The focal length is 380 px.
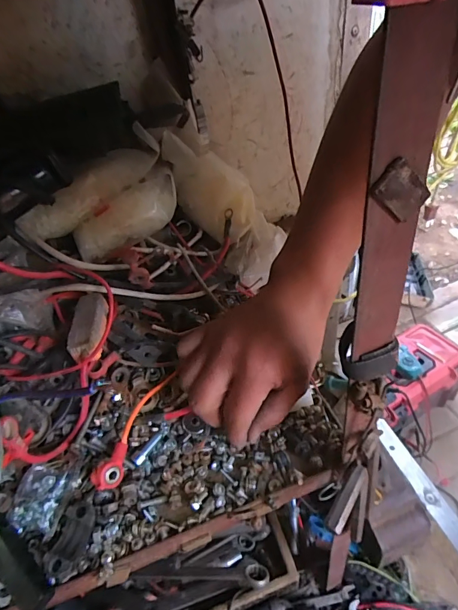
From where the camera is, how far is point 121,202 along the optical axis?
0.350 m

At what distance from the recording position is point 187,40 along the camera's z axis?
381mm

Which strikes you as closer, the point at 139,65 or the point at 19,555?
the point at 19,555

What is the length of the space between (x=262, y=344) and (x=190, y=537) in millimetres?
143

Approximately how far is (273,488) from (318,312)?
5.22 inches

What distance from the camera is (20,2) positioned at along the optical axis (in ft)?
1.160

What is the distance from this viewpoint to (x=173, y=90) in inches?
15.73

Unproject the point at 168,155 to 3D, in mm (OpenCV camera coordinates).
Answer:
(-57, -141, 362)

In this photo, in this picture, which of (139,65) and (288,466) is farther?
(139,65)

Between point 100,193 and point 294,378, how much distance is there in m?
0.230

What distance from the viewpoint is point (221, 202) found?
391 millimetres

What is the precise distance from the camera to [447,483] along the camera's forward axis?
91.5cm

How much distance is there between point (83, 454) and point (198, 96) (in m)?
0.400

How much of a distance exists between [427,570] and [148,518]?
0.533m

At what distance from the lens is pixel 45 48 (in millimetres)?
378

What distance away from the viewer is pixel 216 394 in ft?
0.881

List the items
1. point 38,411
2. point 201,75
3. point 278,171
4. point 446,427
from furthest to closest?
1. point 446,427
2. point 278,171
3. point 201,75
4. point 38,411

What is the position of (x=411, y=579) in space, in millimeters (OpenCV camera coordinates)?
(271, 409, 572)

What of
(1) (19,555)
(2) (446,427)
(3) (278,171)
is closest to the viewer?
(1) (19,555)

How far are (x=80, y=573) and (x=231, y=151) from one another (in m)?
0.464

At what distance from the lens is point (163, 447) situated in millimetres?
305

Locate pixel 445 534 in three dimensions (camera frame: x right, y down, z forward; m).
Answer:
(0.341, 0.361, 0.606)
